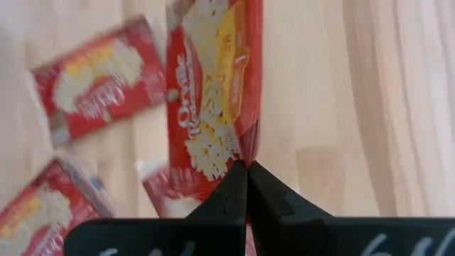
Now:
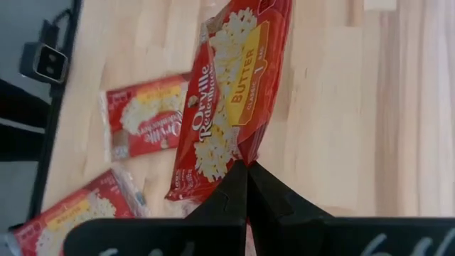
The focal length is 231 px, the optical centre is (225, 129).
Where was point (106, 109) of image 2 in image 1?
[36, 91]
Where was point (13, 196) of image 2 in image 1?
out of view
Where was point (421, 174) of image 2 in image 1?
[409, 89]
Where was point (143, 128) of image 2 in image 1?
[80, 103]
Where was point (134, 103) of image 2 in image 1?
[64, 77]
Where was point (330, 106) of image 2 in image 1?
[291, 31]
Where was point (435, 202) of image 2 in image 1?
[429, 118]
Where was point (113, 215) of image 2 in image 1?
[68, 208]
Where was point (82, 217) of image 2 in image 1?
[36, 218]
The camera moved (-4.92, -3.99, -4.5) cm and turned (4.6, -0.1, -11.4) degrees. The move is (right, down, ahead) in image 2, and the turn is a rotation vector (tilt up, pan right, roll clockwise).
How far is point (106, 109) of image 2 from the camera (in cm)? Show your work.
Same point in image 1: (36, 91)
Lens distortion: small
Corrected for the turn = (36, 91) rotated by (-4.6, 0.1, 11.4) degrees = (49, 74)
Shift in x = 49 - 106 = -57 px
Pixels from centre = 49 - 225 = -176 px
Depth = (focal length * move right - pixels from centre * move ahead) / shift = (231 * (-4.92) - (-176) * (-4.5)) / (-57) = (-1136.52 - 792) / (-57) = -1928.52 / (-57) = 33.8 cm
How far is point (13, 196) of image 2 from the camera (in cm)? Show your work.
Same point in image 1: out of view, so can't triangulate
Estimated depth ~ 33.6 cm
